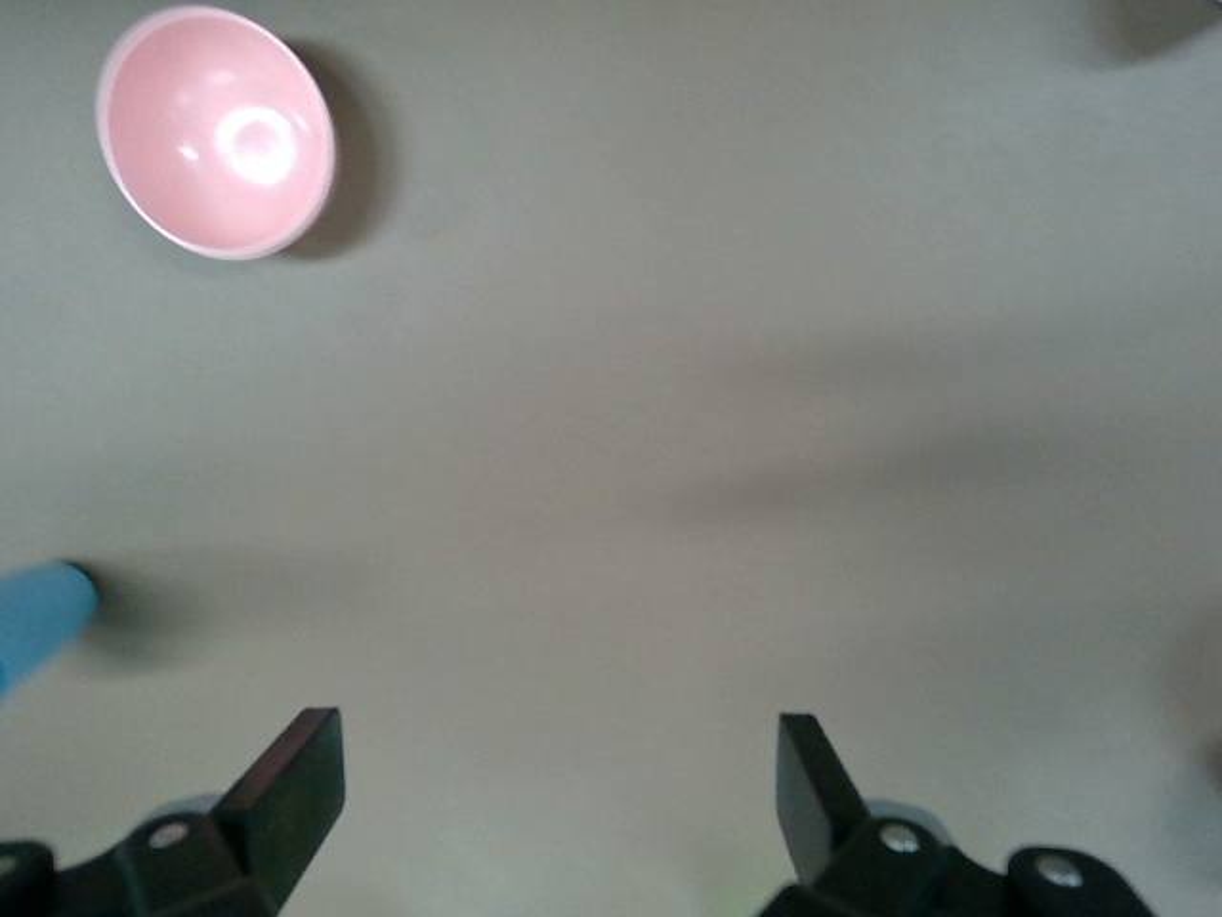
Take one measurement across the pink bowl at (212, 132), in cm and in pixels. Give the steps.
True size ≈ 13.6 cm
Edges: (133, 207), (297, 58)
Size in the image = sqrt((297 - 133)^2 + (207 - 58)^2) = 222 px
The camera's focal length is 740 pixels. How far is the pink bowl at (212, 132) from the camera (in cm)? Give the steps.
Distance from the camera = focal length * true size / size in the image = 740 * 13.6 / 222 = 45.3 cm
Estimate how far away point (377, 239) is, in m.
0.501
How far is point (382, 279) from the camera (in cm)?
50.8
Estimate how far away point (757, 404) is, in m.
0.529
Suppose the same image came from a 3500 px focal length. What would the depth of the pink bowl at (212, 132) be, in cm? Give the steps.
Distance from the camera = focal length * true size / size in the image = 3500 * 13.6 / 222 = 214.4 cm
